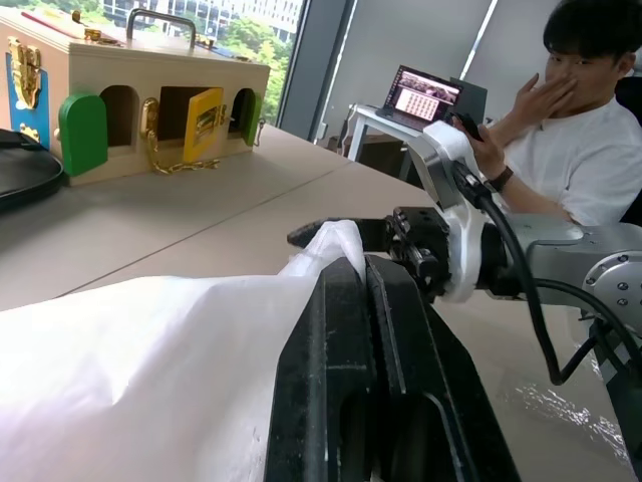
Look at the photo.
### Distance of the person located at column 571, row 150 from camera < 2 metres?
yes

### Please tell me the depth of point column 282, row 196 as seen from the camera. Measure in m. Leave out the unit.
0.542

### What's the depth to point column 517, row 114 in m? Leave out the unit.
0.873

### Which one is less deep in the scene, point column 341, row 170 or point column 463, row 256?
point column 463, row 256

### point column 499, row 265 or point column 336, row 273 nearer to camera
point column 336, row 273

### Let me know the depth of point column 569, row 203. Measure in m. Leave out the unit.
0.890

### Distance from point column 282, row 196 to the person located at column 571, row 150 in m? Leave out the unit.
0.733

### Now find how far point column 336, row 273 is from point column 517, row 114. Measure in m. Leave out the unit.
0.944

